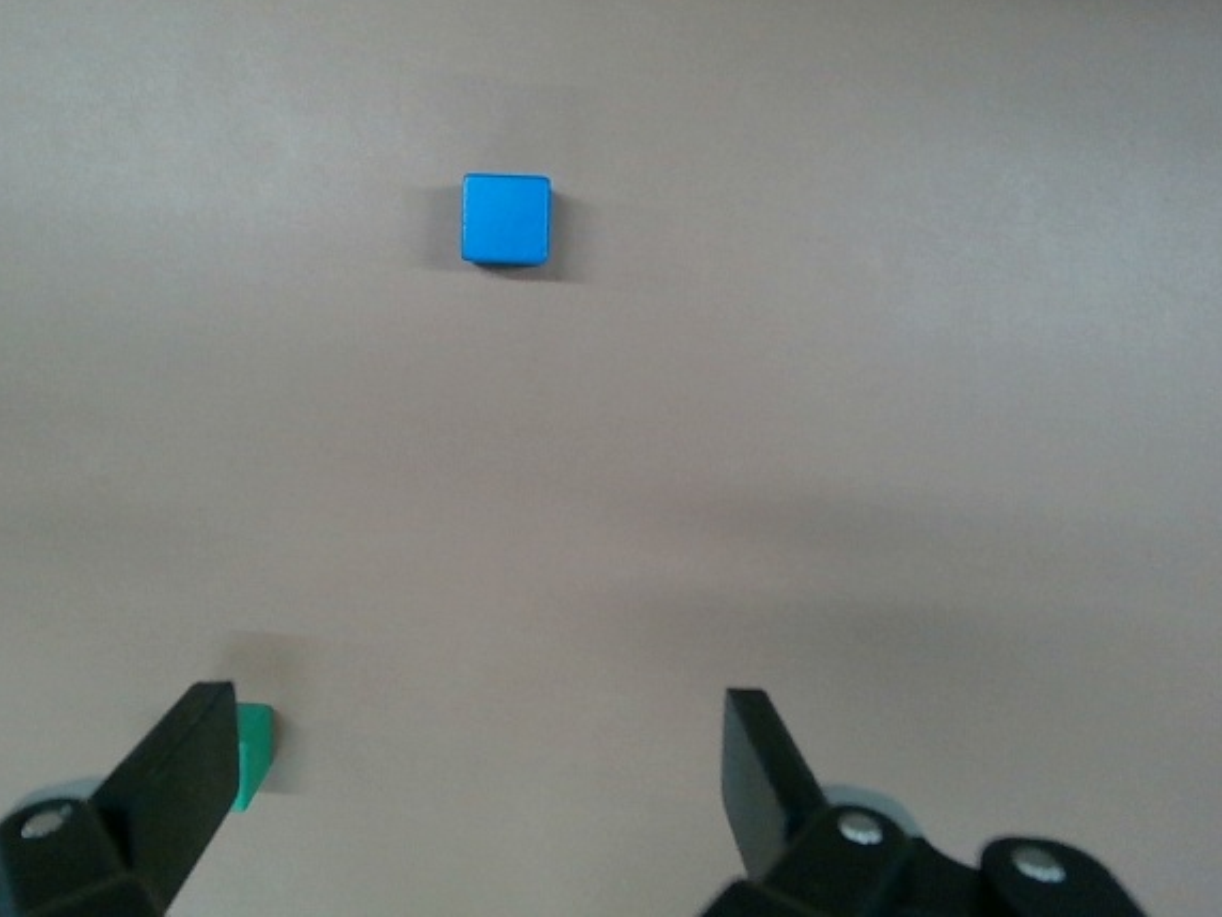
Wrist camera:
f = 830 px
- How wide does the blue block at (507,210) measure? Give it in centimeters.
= 5.1
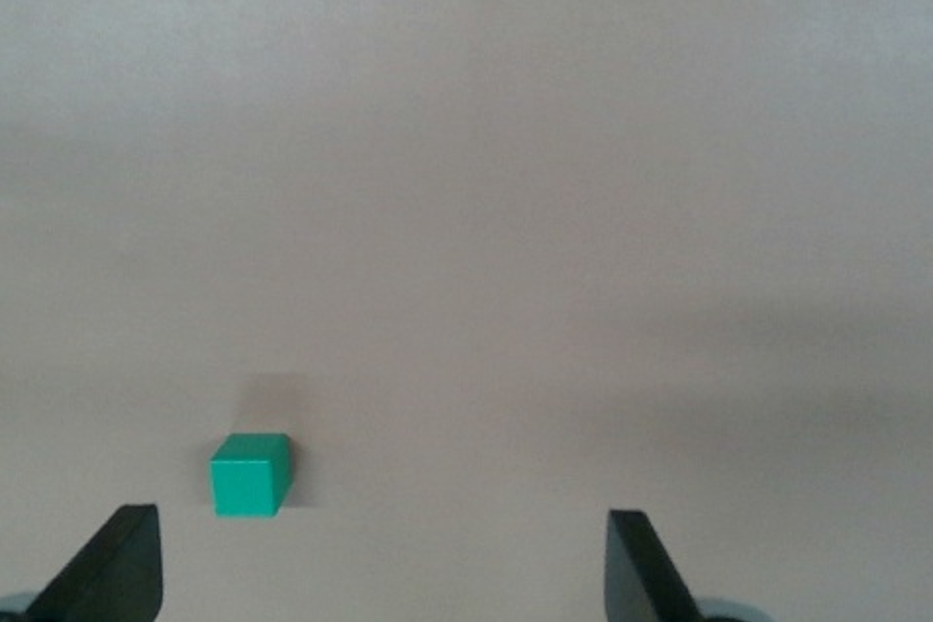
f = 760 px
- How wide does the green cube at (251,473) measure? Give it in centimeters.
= 6.8
